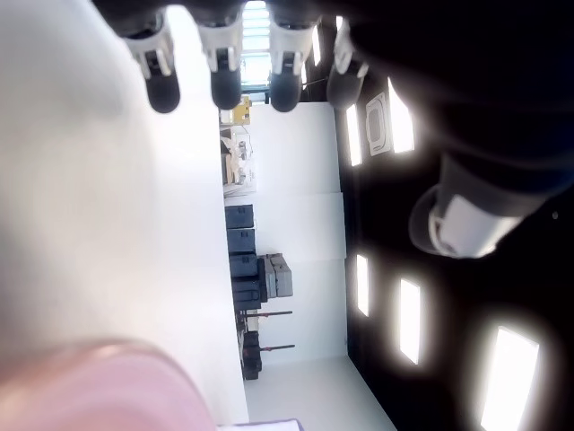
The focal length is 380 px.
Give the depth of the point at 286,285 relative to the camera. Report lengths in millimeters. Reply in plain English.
The z-distance from the camera to the point at 286,285 is 3184 mm.
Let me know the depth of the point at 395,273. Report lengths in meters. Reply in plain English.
The camera is separated from the point at 395,273 by 2.921 m.
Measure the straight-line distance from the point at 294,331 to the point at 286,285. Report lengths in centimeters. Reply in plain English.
Between the point at 294,331 and the point at 286,285, the distance is 72.2 cm.
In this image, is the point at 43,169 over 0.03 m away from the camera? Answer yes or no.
Yes.
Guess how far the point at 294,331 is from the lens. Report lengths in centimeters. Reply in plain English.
From where the picture was taken, the point at 294,331 is about 363.7 cm away.
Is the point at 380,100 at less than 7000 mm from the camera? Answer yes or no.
Yes.
